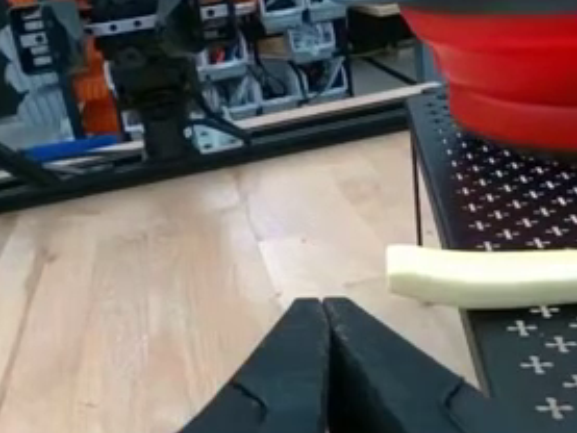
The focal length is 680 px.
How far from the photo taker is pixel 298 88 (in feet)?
8.093

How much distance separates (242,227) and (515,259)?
42.6 cm

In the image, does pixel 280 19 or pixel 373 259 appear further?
pixel 280 19

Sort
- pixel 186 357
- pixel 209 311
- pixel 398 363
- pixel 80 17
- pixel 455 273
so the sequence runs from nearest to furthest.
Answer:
pixel 398 363 < pixel 455 273 < pixel 186 357 < pixel 209 311 < pixel 80 17

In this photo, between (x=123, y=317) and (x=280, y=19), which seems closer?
(x=123, y=317)

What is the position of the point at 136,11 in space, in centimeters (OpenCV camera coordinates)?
(-12.8, -17.2, 55.6)

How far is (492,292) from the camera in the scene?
0.187 metres

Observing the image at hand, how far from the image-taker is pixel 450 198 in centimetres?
27.0

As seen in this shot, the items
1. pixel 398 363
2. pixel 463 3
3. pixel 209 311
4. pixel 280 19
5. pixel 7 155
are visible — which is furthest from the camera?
pixel 280 19

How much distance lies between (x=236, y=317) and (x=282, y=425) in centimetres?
41.0

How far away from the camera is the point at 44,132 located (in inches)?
114.64

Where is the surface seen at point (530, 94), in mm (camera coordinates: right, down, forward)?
(92, -46, 261)

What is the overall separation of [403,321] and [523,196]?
0.631 ft

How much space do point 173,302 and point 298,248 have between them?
11.5cm

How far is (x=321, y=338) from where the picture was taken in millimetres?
87

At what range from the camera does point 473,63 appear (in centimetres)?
27.0

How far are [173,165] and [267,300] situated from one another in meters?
0.313

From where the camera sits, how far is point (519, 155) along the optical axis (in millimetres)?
296

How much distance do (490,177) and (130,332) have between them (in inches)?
11.36

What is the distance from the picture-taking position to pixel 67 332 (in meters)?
0.482

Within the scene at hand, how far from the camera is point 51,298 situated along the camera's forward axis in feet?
1.749

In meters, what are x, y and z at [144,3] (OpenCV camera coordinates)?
(-0.121, -0.179, 0.557)

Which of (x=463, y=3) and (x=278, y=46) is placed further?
(x=278, y=46)
